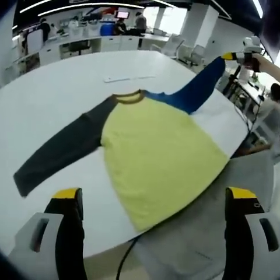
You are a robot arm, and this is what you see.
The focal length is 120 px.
Between the surface at (94,166) and the blue sleeve near (197,87), the one lying at greater depth is the blue sleeve near (197,87).
In the depth comparison of the faint white strip near (128,78) and the collar near (129,97), the closer one is the collar.
The depth of the surface at (125,62) is 72.8 cm.
Of the surface at (140,72) and the surface at (80,210), the shallower in depth is the surface at (80,210).
The photo places the surface at (141,220) at a depth of 22.7 cm.
